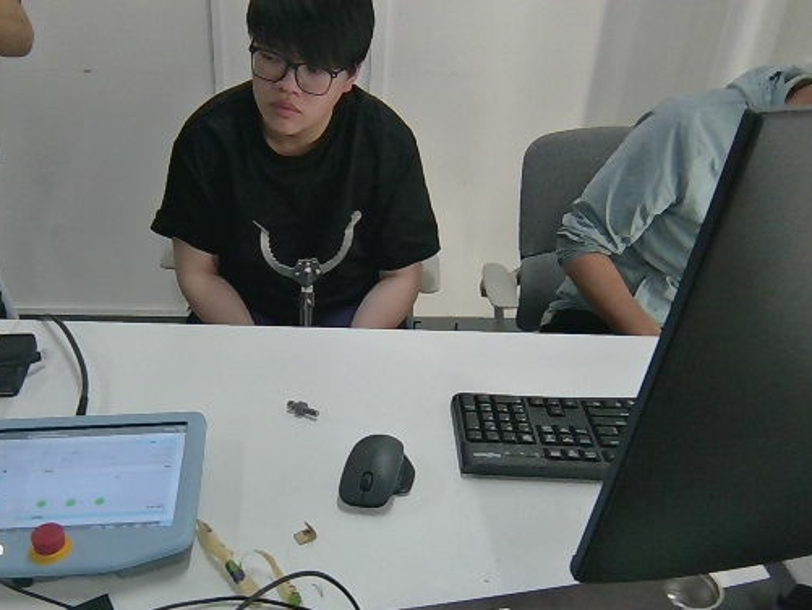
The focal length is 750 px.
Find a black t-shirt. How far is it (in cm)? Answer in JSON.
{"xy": [229, 185], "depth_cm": 135.8}
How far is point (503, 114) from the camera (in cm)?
209.4
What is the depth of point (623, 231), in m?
1.283
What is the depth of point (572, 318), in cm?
146.0
